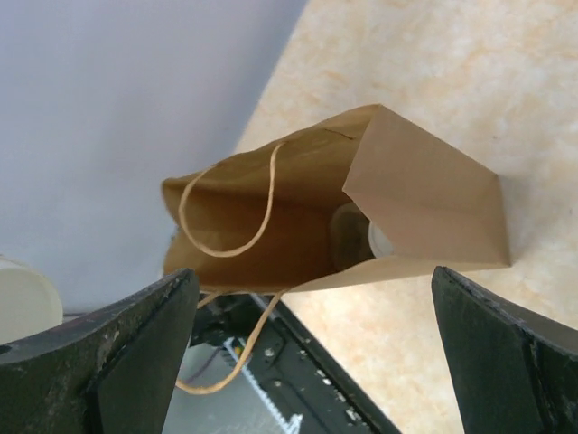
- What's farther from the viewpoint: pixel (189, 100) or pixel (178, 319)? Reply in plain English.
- pixel (189, 100)
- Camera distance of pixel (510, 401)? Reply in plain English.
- About 84 mm.
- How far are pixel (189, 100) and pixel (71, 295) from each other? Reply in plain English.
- approx 481 mm
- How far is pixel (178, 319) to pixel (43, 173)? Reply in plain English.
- I'd say 697 mm.
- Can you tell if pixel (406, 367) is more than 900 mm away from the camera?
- no
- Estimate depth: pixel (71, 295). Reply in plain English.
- About 867 mm.
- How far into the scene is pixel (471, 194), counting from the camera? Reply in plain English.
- It's 390 mm away.
